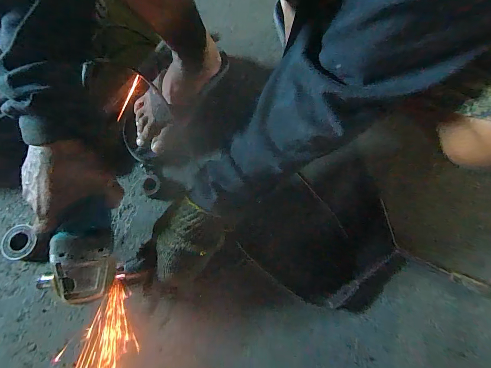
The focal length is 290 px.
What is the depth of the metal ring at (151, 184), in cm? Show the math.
Edges: (151, 174), (151, 196)
Physical size ≈ 3.5 cm
Size in the image = 196 - 174 = 22 px
Depth = focal length * physical size / size in the image = 290 * 3.5 / 22 = 46.1 cm
